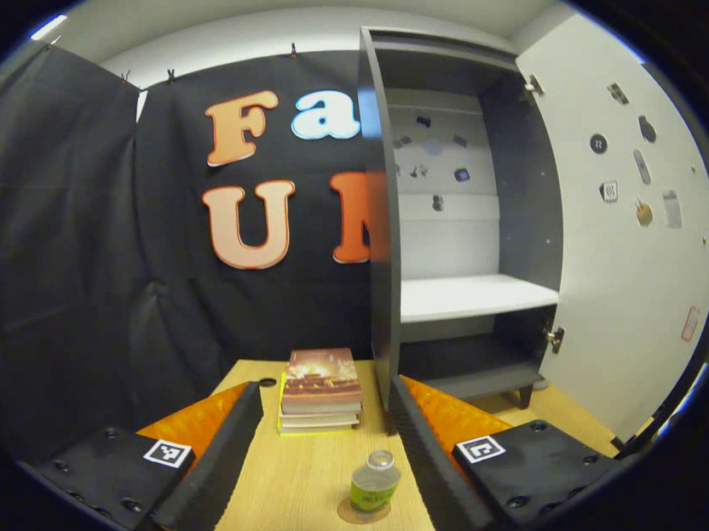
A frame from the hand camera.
Operator: Where along the depth axis is the spot at (265,453), counting from the camera? (in inches)
Robot: 16.6 in.
Operator: Guess how far the spot at (475,288) is from the lens. (in inches)
Robot: 21.4 in.
Operator: Depth to the spot at (258,266), please. (in inches)
Robot: 33.7 in.
Operator: How far is the spot at (138,231) beyond the spot at (94,226) as seen from the camera? (in inches)
Robot: 8.3 in.
Operator: Can you tell how far the spot at (477,233) is from the camera? (in inches)
Robot: 26.6 in.
Operator: Camera distance of the spot at (492,353)? (in inches)
Robot: 23.1 in.
